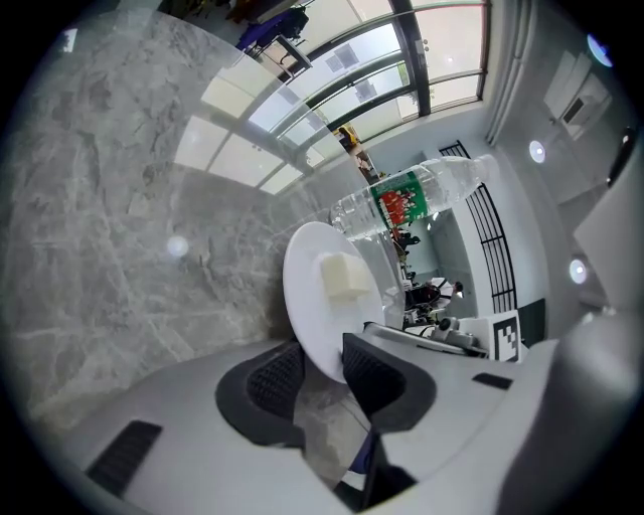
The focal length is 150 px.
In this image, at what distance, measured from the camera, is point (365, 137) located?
335.9cm

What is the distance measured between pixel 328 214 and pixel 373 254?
0.654 ft

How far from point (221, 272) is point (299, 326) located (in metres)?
0.06

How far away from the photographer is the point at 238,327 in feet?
0.24

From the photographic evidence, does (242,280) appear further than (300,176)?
No

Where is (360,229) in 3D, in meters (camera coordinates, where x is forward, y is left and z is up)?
(0.194, -0.048, 0.037)

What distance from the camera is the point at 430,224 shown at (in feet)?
14.48

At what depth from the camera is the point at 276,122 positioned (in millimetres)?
161

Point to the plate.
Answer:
(314, 302)

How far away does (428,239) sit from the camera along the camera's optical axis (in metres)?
4.45

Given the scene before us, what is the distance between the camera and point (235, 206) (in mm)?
92

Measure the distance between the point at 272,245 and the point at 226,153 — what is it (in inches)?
3.27

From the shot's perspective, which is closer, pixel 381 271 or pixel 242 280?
pixel 242 280

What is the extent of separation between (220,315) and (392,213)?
18.7 cm

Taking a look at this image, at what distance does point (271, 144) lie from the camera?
0.14m

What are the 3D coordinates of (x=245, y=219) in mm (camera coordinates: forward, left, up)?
(97, 55, 26)

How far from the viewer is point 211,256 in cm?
7.3

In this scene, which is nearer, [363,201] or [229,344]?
[229,344]
